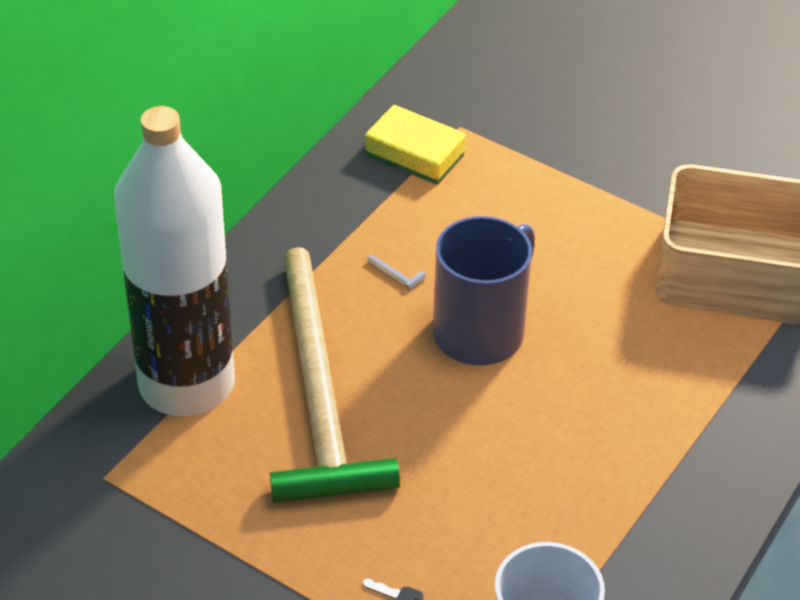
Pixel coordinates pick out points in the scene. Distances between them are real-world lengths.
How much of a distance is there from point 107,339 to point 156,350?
0.520 meters

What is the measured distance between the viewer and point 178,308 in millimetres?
1553

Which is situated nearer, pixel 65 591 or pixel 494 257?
pixel 65 591

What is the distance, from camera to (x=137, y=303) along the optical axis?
61.63 inches

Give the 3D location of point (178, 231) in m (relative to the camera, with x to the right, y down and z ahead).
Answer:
(-0.180, -0.056, 1.491)

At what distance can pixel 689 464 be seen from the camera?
5.331ft

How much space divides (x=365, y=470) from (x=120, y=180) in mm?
323

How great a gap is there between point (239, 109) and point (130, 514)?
0.713 m

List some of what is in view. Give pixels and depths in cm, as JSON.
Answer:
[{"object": "hex key", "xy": [396, 274], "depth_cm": 177.2}, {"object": "mug", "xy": [482, 306], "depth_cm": 164.5}]

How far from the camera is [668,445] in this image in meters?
1.638

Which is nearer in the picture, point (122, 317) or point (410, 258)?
point (410, 258)

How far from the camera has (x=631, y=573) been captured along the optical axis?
1.542 m

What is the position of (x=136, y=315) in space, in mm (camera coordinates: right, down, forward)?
(-226, 13, 1580)

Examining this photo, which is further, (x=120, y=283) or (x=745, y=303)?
(x=120, y=283)

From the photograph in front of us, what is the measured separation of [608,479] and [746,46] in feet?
2.132

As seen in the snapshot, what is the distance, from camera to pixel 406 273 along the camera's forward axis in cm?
178.4

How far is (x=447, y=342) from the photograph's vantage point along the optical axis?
1697 mm

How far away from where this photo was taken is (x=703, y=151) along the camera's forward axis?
191.9 cm
